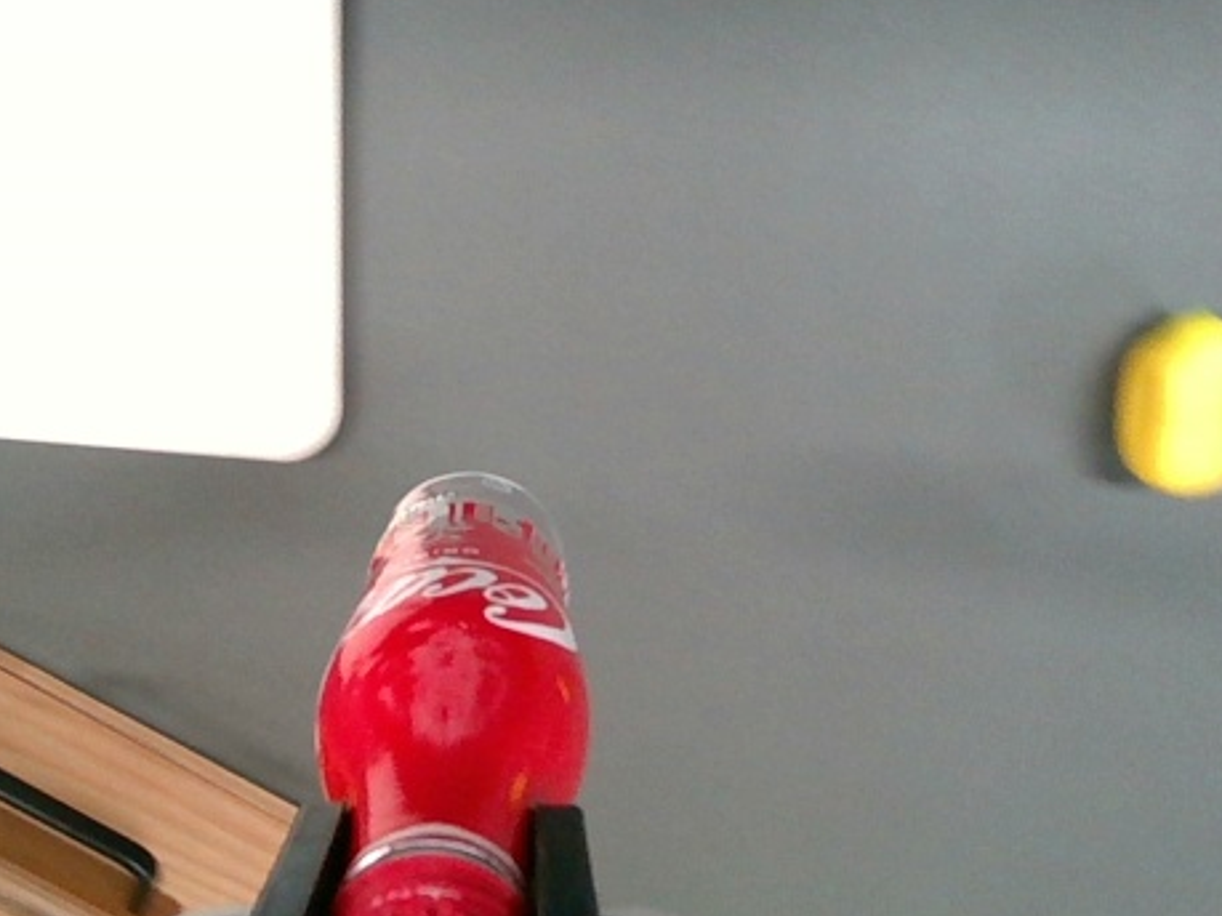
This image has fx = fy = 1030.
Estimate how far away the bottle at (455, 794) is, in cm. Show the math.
Physical size ≈ 4.0 cm
Edge pixels: (326, 794), (576, 794)
Size in pixels = 576 - 326 = 250 px
Distance = focal length × physical size / size in pixels = 1030 × 4.0 / 250 = 16.5 cm
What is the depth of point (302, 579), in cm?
59.0
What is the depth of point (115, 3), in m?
0.482
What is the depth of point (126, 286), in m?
0.532
